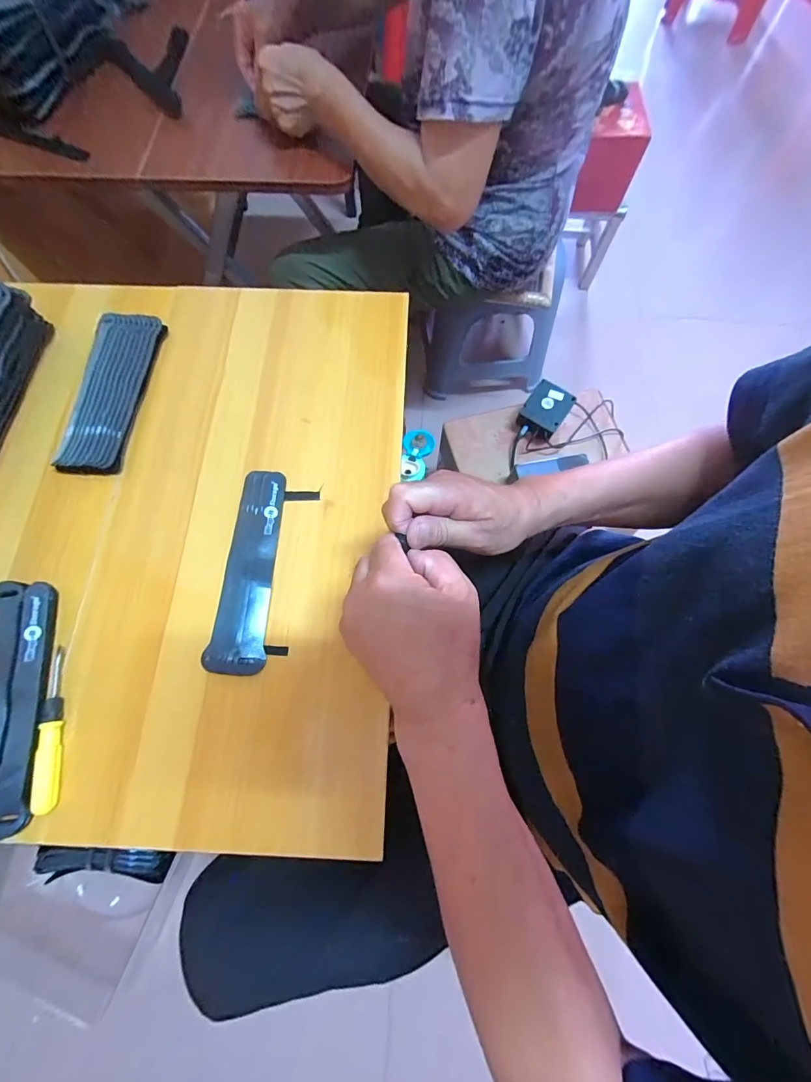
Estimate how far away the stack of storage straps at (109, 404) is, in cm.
45.6
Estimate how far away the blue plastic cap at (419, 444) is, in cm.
78.8
